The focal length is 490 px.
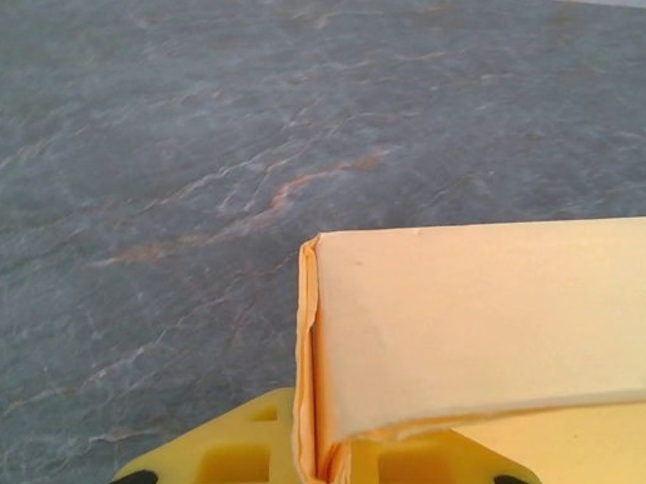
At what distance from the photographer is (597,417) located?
11.8cm

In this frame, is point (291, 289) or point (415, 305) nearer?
point (415, 305)

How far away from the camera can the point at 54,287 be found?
211 millimetres

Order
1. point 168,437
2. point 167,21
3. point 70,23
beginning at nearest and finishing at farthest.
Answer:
1. point 168,437
2. point 70,23
3. point 167,21

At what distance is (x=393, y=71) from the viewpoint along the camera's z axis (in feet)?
1.211

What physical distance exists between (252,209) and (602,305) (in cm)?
20.6

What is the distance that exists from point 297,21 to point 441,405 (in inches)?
15.20

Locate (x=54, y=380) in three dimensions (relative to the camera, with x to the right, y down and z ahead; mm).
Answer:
(-103, 53, 187)

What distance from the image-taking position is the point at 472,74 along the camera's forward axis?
0.386 metres

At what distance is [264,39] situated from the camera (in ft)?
1.201

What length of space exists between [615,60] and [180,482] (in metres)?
0.519

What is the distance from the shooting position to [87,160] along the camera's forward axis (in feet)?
0.853

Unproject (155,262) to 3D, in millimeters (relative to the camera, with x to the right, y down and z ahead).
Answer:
(-78, 9, 229)

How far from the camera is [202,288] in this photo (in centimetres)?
22.4

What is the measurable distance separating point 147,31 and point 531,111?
0.287 meters

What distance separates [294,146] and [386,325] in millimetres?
239

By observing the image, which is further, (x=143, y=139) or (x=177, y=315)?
(x=143, y=139)

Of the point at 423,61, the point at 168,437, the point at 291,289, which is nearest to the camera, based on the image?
the point at 168,437

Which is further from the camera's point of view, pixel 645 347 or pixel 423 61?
pixel 423 61

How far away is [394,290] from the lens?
7.2cm

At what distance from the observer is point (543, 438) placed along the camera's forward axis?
12.1 cm

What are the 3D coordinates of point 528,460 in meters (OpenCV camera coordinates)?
(0.051, 0.054, 0.122)

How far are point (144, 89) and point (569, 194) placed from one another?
0.907 feet
